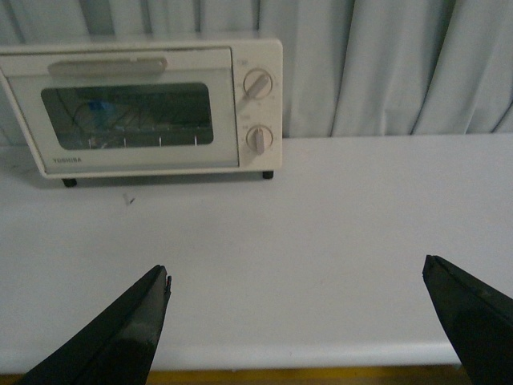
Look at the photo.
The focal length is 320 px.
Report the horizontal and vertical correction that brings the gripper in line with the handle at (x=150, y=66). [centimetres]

left: 15.7 centimetres, up: 0.6 centimetres

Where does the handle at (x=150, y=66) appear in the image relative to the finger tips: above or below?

above

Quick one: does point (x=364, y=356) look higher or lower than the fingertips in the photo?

lower

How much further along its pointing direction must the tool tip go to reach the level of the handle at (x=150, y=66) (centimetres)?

roughly 39.3 centimetres

